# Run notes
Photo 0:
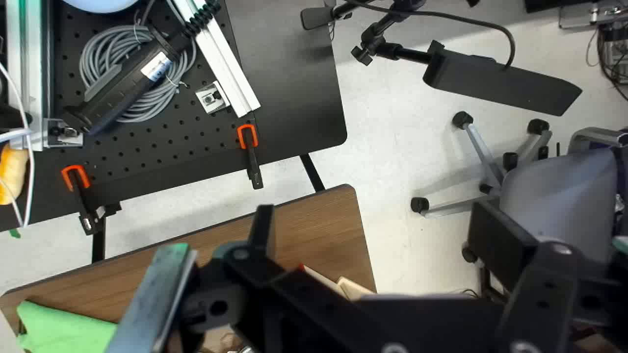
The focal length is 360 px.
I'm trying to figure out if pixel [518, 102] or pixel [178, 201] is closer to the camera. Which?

pixel [518, 102]

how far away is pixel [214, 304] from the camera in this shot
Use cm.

approximately 11.1 centimeters

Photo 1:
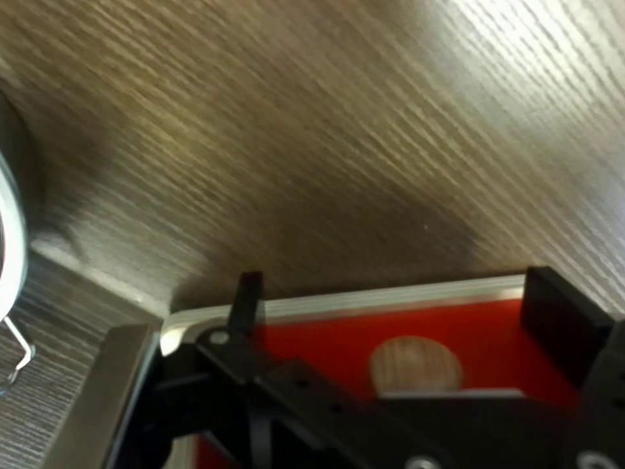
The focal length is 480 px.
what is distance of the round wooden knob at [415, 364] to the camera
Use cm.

approximately 14.7 centimeters

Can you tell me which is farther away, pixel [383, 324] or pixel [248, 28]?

pixel [383, 324]

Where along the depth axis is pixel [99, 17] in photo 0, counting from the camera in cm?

approximately 51.3 centimeters

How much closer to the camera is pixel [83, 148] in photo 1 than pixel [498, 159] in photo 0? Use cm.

144.0 centimeters

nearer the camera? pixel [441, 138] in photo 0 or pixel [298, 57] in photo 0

pixel [298, 57] in photo 0

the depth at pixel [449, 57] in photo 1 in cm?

approximately 14.6 centimeters

